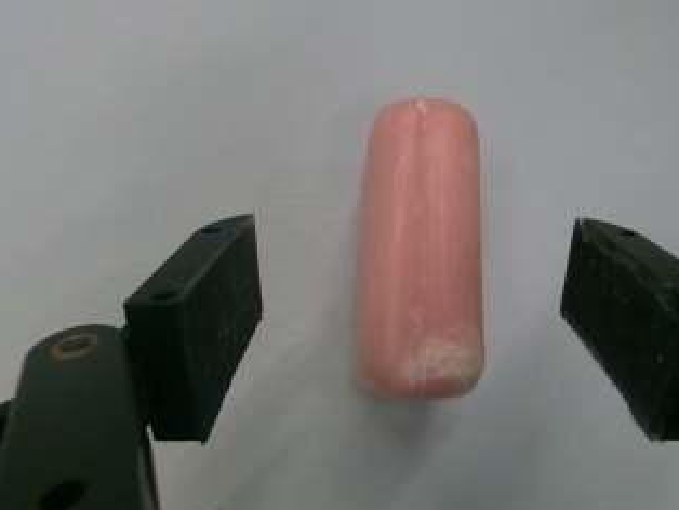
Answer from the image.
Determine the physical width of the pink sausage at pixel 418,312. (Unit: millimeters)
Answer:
30 millimeters
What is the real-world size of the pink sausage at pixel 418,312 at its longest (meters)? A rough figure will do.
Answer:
0.08 meters
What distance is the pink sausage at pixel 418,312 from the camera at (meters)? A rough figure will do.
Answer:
0.11 meters
